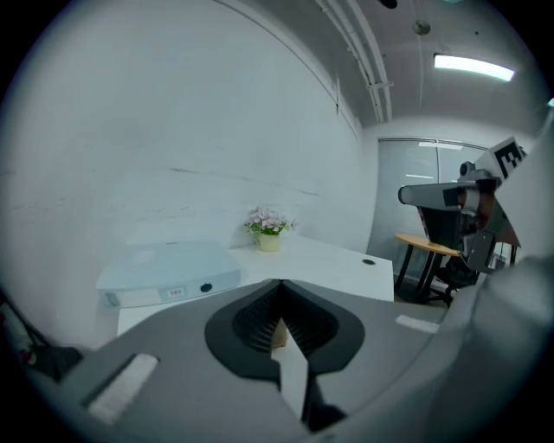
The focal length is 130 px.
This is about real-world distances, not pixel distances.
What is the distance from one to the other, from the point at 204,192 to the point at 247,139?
292 millimetres

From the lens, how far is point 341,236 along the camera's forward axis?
1546 millimetres

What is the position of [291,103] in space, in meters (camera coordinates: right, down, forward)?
(0.079, -0.709, 0.638)

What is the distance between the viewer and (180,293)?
0.667ft

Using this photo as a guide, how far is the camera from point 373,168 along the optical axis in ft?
6.045

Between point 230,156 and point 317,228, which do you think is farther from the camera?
point 317,228

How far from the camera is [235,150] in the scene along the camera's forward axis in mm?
487

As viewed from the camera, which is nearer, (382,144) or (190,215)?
(190,215)

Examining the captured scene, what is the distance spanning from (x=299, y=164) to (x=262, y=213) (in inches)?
17.95

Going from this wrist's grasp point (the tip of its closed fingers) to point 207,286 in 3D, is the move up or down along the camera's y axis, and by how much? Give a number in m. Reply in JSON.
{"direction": "down", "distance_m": 0.091}

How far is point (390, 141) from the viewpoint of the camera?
1.608 meters

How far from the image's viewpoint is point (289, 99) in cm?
62.0

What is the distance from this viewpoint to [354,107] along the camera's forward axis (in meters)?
1.542

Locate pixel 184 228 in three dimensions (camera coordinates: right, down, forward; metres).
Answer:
(-0.330, 0.033, 0.404)

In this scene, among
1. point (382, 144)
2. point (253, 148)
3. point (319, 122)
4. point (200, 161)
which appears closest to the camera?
point (200, 161)

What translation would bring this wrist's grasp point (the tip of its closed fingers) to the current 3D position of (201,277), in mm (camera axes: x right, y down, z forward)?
(-165, 65, 122)

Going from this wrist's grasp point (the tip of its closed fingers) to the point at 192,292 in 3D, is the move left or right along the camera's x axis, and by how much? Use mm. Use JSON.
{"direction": "left", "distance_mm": 184}

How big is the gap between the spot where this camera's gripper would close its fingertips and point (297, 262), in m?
0.398

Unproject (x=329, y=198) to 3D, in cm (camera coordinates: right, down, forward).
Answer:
(46.6, -19.3, 113.9)

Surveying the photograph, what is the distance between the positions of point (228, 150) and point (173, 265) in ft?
1.458

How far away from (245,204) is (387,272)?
653mm

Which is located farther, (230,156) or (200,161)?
(230,156)

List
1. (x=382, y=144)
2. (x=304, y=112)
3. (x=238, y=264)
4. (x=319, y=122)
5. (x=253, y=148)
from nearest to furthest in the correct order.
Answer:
1. (x=238, y=264)
2. (x=253, y=148)
3. (x=304, y=112)
4. (x=319, y=122)
5. (x=382, y=144)

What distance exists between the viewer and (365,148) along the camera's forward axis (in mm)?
1882

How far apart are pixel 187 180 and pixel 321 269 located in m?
0.564

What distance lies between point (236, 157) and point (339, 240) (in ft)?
4.871

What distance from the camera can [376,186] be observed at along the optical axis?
1.858 meters
